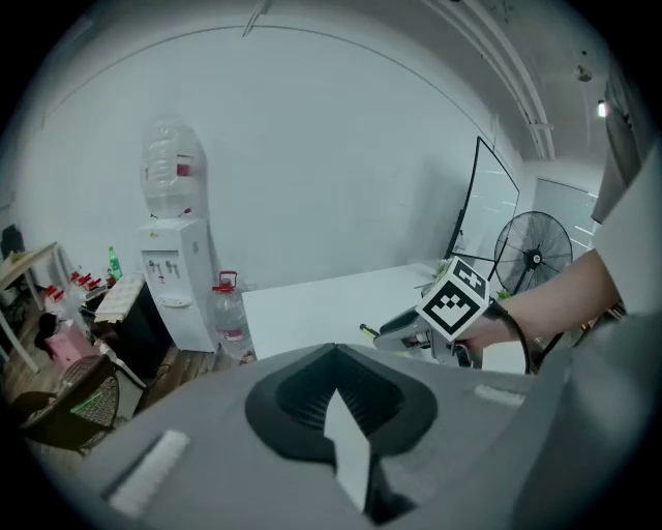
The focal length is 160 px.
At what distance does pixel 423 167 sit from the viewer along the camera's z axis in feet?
3.146

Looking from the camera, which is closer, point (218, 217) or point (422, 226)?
point (218, 217)

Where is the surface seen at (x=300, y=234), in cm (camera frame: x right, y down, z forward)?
(-20.2, -19.9, 95.8)

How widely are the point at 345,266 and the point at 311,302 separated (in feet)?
2.563

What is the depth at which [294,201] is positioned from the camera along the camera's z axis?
2.818 ft

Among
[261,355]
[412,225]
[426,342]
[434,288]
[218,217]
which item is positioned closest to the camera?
[434,288]

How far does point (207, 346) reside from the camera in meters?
0.815

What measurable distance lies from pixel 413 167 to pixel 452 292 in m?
1.169

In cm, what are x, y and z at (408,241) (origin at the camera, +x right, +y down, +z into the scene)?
(62.4, -20.2, 121.0)

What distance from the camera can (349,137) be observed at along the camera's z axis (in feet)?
2.505

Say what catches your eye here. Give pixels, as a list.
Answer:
- dispenser (171, 278)

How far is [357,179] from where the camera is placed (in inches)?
35.17

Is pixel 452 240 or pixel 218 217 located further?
pixel 452 240

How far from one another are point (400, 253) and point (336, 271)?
568mm

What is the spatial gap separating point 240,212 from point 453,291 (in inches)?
38.98

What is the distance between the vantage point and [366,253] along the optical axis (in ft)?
3.769

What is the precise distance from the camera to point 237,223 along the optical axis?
2.685ft

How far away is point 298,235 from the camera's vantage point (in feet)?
3.139
